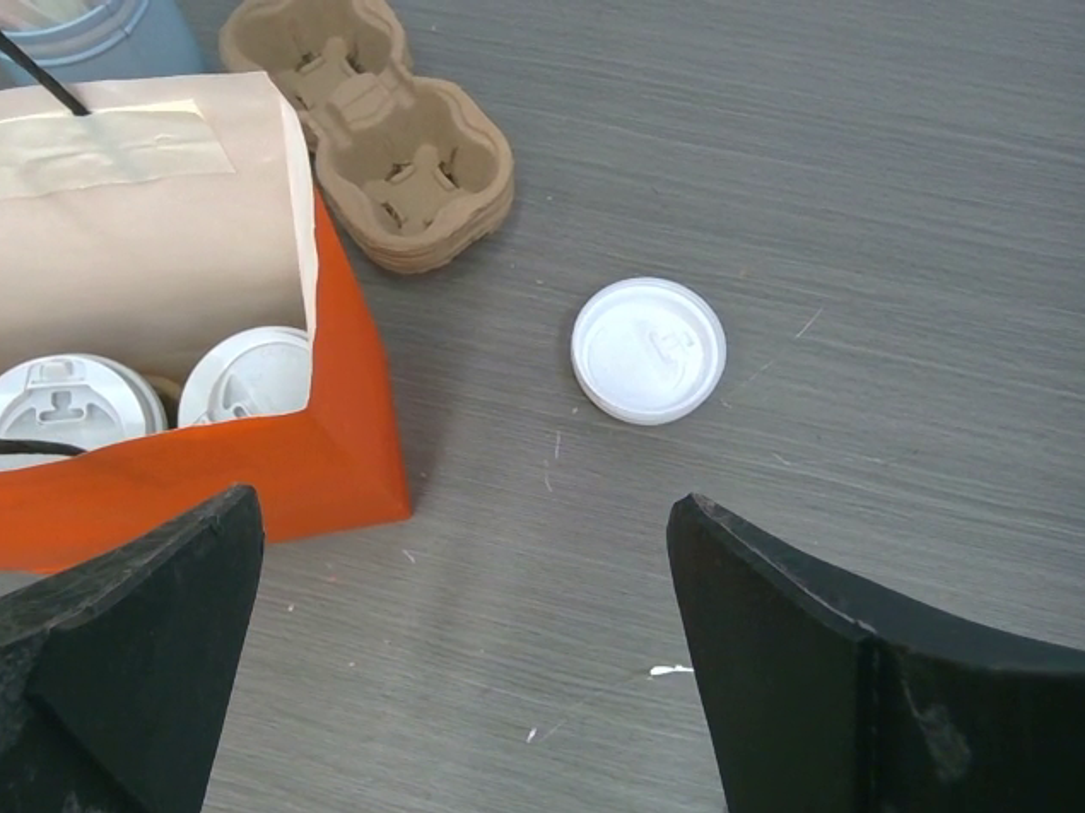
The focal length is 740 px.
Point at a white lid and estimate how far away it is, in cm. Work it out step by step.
Position in the image: (650, 345)
Opposite edges: (571, 351), (727, 351)
Apparent span = 727 - 571 = 156 px
True span ≈ 9.4 cm
Depth = focal length · true span / apparent span = 740 · 9.4 / 156 = 44.6 cm
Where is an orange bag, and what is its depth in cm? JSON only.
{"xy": [158, 260], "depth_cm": 32.2}
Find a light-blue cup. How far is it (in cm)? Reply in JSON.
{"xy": [132, 41], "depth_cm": 39.9}
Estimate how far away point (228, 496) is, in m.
0.138
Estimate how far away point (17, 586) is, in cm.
45.2
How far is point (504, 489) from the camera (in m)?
0.460
